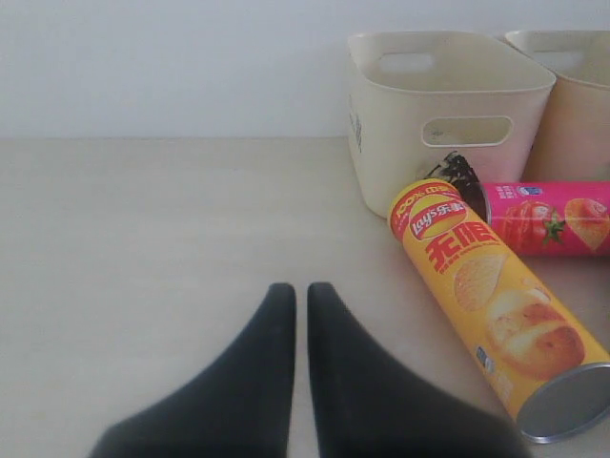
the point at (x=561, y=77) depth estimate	43.8 centimetres
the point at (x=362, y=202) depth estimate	54.2 centimetres
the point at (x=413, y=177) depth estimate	46.1 centimetres
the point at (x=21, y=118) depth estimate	68.8 centimetres
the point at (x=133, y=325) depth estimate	38.3 centimetres
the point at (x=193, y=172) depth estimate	61.1 centimetres
